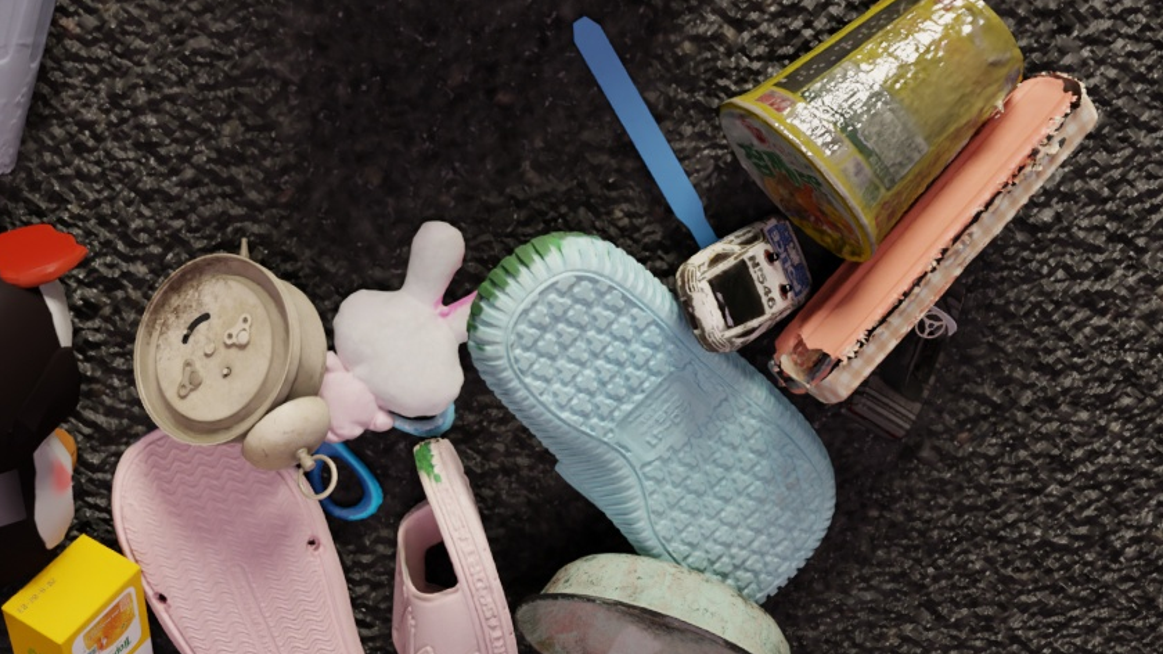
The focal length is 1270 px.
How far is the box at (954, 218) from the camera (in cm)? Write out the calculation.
Opposite edges: (1077, 80), (791, 390)
Physical span across the line of sight ≈ 20.0 cm
Span in pixels = sqrt((1077 - 791)^2 + (390 - 80)^2) = 422 px
Distance = focal length * physical span / span in pixels = 1270 * 20.0 / 422 = 60.2 cm
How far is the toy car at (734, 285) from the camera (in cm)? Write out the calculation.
Opposite edges: (686, 316), (804, 257)
Physical span across the line of sight ≈ 6.3 cm
Span in pixels = sqrt((804 - 686)^2 + (316 - 257)^2) = 132 px
Distance = focal length * physical span / span in pixels = 1270 * 6.3 / 132 = 60.6 cm
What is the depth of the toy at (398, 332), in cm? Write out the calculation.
Opposite edges: (429, 221), (398, 430)
Physical span across the line of sight ≈ 10.8 cm
Span in pixels = sqrt((429 - 398)^2 + (430 - 221)^2) = 211 px
Distance = focal length * physical span / span in pixels = 1270 * 10.8 / 211 = 65.0 cm
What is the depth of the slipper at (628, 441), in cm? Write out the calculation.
Opposite edges: (499, 261), (804, 566)
Physical span across the line of sight ≈ 22.0 cm
Span in pixels = sqrt((804 - 499)^2 + (566 - 261)^2) = 431 px
Distance = focal length * physical span / span in pixels = 1270 * 22.0 / 431 = 64.8 cm
